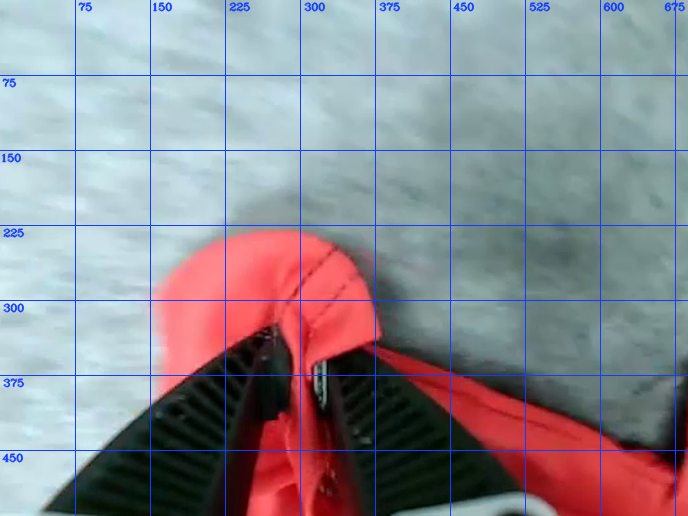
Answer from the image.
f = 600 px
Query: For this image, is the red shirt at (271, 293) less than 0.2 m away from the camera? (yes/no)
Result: yes
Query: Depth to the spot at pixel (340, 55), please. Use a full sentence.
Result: The z-distance from the camera to the spot at pixel (340, 55) is 0.113 m.
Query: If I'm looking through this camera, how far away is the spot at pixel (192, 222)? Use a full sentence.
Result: The range from the camera to the spot at pixel (192, 222) is 0.128 m.
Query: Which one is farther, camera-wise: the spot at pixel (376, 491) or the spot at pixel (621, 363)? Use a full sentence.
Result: For the spot at pixel (376, 491) versus the spot at pixel (621, 363), the deeper object is the spot at pixel (621, 363).
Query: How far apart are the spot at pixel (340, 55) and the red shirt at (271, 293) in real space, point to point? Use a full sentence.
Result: The real-world distance between the spot at pixel (340, 55) and the red shirt at (271, 293) is approximately 0.050 m.
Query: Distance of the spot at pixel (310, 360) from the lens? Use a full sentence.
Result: The z-distance from the camera to the spot at pixel (310, 360) is 0.122 m.
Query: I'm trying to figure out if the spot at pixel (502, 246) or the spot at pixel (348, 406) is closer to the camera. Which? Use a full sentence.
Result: Of the spot at pixel (348, 406) and the spot at pixel (502, 246), the one nearer the lens is the spot at pixel (348, 406).
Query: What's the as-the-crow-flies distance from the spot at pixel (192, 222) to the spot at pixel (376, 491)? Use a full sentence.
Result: The vector from the spot at pixel (192, 222) to the spot at pixel (376, 491) has a length of 0.070 m.
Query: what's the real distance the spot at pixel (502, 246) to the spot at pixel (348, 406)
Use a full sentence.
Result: The straight-line distance between the spot at pixel (502, 246) and the spot at pixel (348, 406) is 0.053 m.
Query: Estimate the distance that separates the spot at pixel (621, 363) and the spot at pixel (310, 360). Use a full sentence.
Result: The straight-line distance between the spot at pixel (621, 363) and the spot at pixel (310, 360) is 0.079 m.
